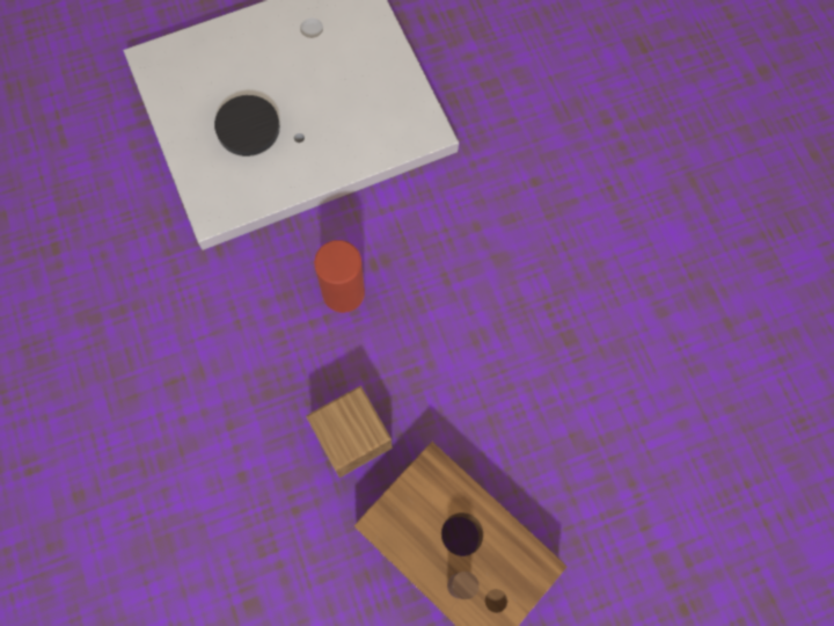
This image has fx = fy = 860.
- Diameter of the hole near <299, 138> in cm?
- about 0.7 centimeters
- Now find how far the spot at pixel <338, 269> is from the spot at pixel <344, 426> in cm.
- about 8.5 centimeters
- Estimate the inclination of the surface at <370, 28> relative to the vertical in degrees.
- about 90°
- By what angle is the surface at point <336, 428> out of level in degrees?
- about 0°
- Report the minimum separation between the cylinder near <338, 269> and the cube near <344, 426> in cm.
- about 5.3 centimeters
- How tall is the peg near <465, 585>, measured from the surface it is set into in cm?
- about 4.5 centimeters
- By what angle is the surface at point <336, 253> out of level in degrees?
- about 0°
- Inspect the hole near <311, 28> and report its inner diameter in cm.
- about 1.6 centimeters
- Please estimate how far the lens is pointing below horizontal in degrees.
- about 72°
